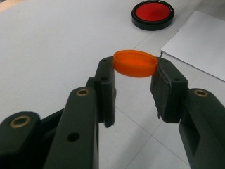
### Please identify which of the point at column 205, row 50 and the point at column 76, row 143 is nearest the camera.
The point at column 76, row 143

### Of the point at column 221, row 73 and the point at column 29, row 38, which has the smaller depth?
The point at column 221, row 73

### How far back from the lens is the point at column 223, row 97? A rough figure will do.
158 mm

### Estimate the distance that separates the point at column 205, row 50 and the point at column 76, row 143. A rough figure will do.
213 mm

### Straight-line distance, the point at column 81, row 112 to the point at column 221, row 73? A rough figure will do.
184 mm

